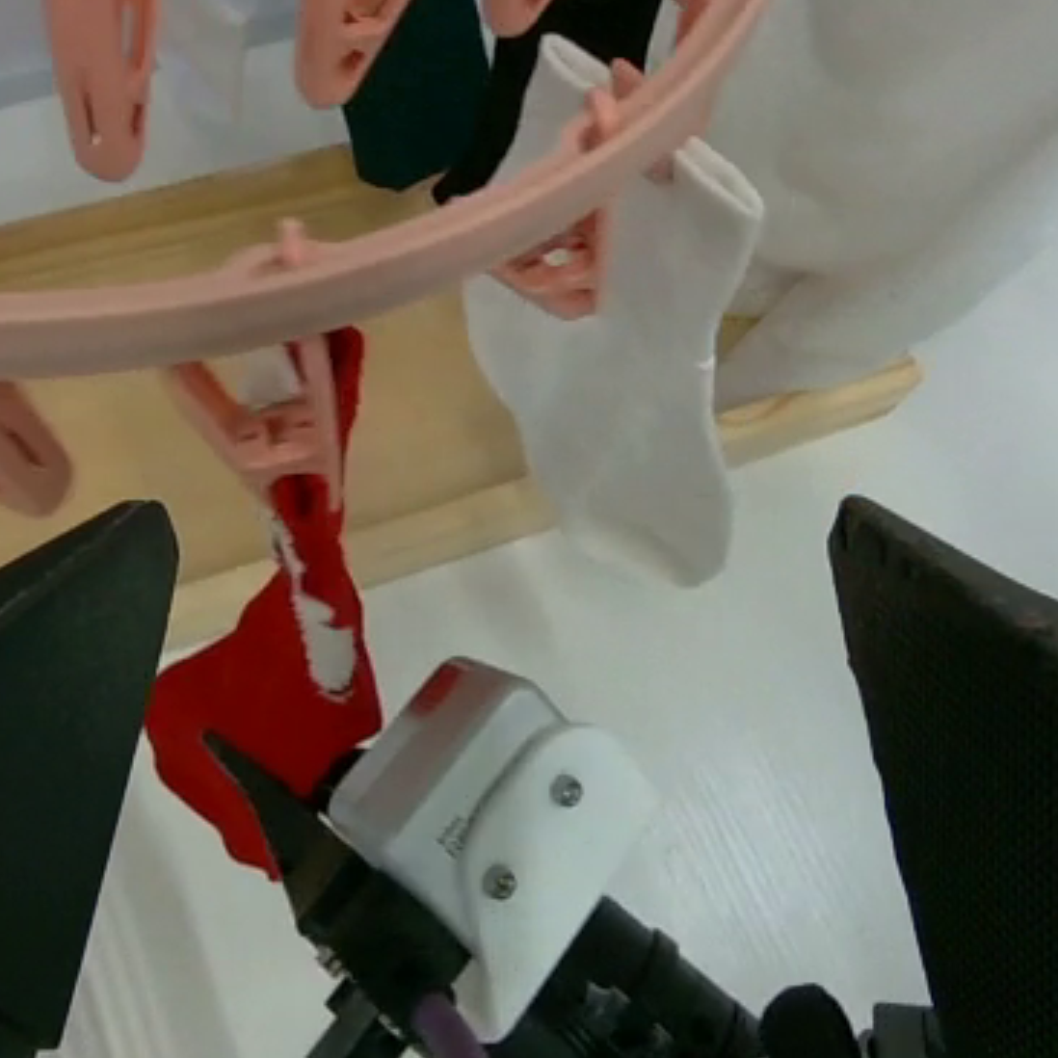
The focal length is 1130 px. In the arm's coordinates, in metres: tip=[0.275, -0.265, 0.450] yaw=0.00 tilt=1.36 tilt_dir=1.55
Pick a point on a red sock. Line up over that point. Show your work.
Red sock: at (284, 686)
Spot straight below the gripper: (391, 854)
Gap right in the image ≈ -0.038 m
Gap up in the image ≈ 0.019 m
Image right, in the arm's axes = (cos(yaw), sin(yaw)) = (cos(0.00), sin(0.00)) = (1.000, 0.000)
Image up, in the arm's axes = (-sin(yaw), cos(yaw)) = (0.000, 1.000)
Move = gap right × image right + gap up × image up = -0.038 × (1.000, 0.000) + 0.019 × (0.000, 1.000) = (-0.038, 0.019) m
Target = tip + move = (0.275, -0.265) + (-0.038, 0.019) = (0.237, -0.246) m
Length of the move = √((-0.038)² + 0.019²) = 0.042 m
Lined up before moving (within 0.02 m)? 0.042 ≥ 0.02, so no
